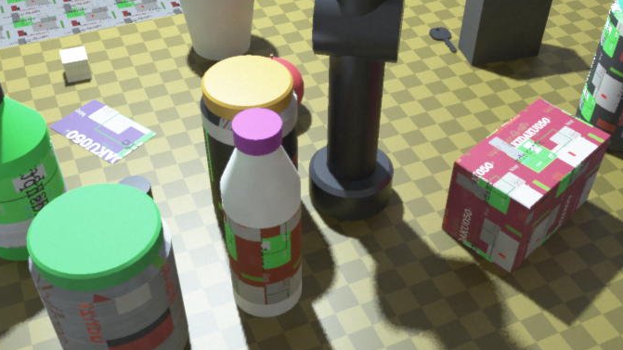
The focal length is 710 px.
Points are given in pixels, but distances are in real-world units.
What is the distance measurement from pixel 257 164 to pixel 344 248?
163mm

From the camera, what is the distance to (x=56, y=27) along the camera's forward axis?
2.490m

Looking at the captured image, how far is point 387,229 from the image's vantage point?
591mm

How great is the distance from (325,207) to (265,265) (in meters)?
0.120

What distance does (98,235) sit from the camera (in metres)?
0.425

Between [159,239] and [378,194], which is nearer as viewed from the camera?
[159,239]

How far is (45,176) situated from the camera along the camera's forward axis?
534 millimetres

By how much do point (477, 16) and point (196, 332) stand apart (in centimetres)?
43.3

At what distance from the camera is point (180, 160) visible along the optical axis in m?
0.653

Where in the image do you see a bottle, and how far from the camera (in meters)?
(262,216), 0.454 meters

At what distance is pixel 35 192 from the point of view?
532mm

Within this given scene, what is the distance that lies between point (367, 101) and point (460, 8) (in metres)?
0.383

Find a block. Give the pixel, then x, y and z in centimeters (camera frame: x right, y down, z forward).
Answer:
(75, 64), at (-23.5, -11.0, 72.6)

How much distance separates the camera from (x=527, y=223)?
0.518 meters

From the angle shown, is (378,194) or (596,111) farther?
(596,111)

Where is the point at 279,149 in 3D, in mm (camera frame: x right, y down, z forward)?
(-20, -16, 445)

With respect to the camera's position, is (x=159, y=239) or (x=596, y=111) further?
(x=596, y=111)

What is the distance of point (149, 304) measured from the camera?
1.435 feet

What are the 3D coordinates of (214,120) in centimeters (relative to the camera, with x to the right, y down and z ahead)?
(-7.0, -4.0, 52.0)
